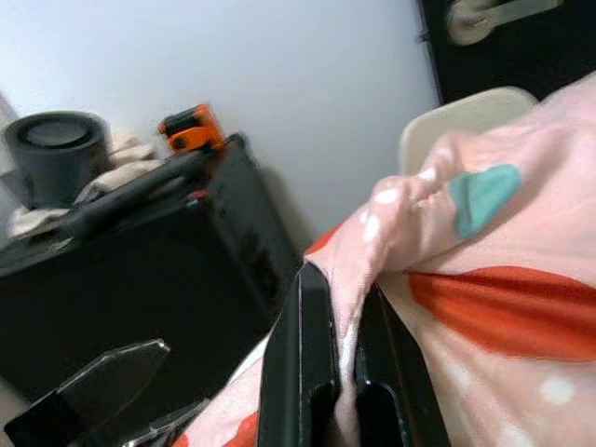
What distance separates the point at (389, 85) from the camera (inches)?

30.1 in

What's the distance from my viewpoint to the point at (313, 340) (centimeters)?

7.2 cm

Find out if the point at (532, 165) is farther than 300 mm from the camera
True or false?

False

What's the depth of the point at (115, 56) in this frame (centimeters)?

78.0 cm

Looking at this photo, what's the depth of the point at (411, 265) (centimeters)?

10.1 cm

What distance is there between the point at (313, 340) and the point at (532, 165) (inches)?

3.2 in

